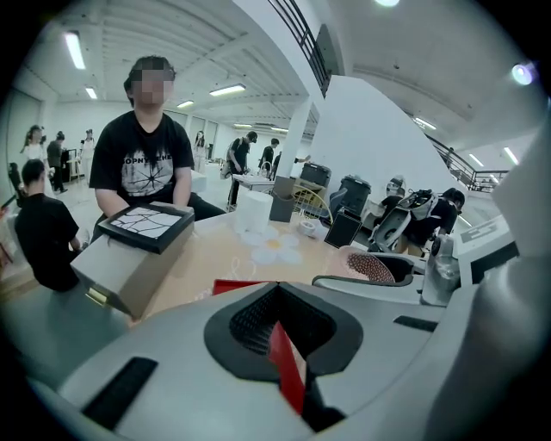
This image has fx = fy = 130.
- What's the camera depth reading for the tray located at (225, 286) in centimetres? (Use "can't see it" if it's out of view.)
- 19 centimeters
